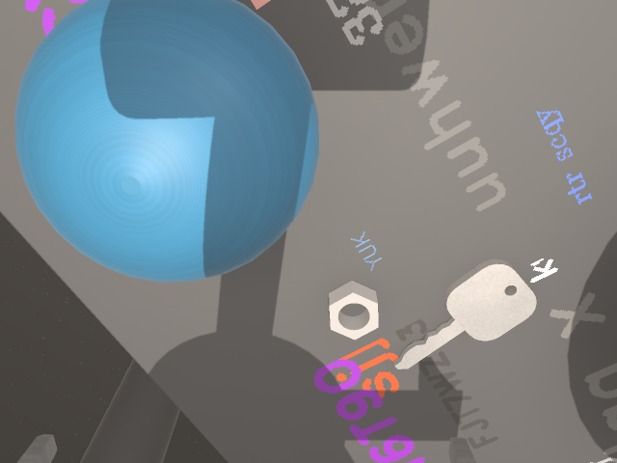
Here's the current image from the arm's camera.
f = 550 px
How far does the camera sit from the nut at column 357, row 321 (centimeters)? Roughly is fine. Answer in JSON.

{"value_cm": 19}

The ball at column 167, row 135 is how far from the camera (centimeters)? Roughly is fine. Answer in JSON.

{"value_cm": 10}

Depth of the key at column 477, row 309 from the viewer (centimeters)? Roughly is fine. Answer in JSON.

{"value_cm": 18}

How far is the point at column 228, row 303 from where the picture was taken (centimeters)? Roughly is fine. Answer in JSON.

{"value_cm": 19}

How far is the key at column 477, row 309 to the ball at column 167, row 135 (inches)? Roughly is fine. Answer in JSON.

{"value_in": 5}

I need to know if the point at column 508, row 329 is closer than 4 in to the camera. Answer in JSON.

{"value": false}

